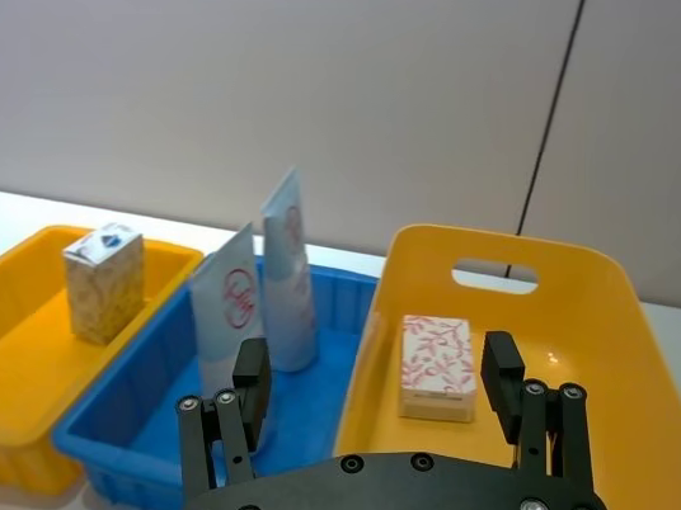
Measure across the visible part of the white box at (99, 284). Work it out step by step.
Real size ≈ 6.7 cm
Edges: (68, 288), (142, 279)
Size in pixels = √((142 − 68)² + (288 − 279)²) = 75 px
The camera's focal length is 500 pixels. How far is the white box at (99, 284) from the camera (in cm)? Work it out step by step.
Depth = focal length × real size ÷ size in pixels = 500 × 6.7 ÷ 75 = 44.7 cm
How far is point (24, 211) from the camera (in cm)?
66.4
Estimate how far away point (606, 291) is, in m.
0.448
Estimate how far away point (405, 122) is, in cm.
55.1
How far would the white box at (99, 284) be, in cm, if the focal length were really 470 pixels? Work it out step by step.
Depth = focal length × real size ÷ size in pixels = 470 × 6.7 ÷ 75 = 42.0 cm
